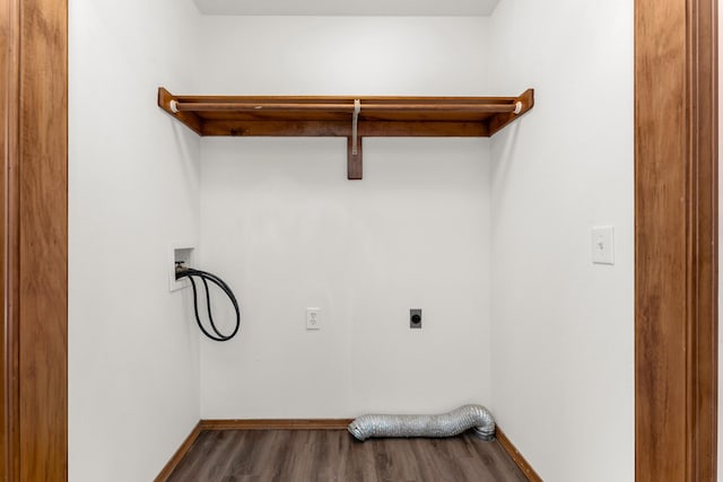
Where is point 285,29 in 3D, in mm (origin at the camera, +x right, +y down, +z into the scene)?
(-403, -1117, 2266)

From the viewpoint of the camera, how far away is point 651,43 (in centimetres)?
97

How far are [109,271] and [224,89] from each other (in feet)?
4.20

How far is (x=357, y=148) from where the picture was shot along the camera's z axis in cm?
224

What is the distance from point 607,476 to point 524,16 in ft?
5.76

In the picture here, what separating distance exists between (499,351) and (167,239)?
5.45 feet

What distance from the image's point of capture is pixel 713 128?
86 centimetres

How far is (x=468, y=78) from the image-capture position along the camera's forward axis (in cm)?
230

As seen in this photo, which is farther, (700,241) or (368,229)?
(368,229)

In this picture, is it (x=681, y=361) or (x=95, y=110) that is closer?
(x=681, y=361)

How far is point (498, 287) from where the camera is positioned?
2.19m

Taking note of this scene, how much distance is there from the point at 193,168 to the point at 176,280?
58 centimetres

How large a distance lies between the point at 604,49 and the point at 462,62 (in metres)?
1.13

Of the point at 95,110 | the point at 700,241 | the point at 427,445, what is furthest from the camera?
the point at 427,445

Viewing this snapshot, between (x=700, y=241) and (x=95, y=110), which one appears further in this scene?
(x=95, y=110)

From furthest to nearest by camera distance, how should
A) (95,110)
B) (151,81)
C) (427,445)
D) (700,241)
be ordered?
1. (427,445)
2. (151,81)
3. (95,110)
4. (700,241)

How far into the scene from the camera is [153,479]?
1684 mm

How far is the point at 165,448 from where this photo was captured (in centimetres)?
181

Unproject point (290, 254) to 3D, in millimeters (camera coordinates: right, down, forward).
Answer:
(-375, 72, 2277)

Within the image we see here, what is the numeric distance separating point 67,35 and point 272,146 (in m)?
1.19

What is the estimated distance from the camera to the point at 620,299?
1.20m

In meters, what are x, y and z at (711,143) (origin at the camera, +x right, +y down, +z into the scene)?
(0.70, -0.20, 0.86)

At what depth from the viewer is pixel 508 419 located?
6.72 feet
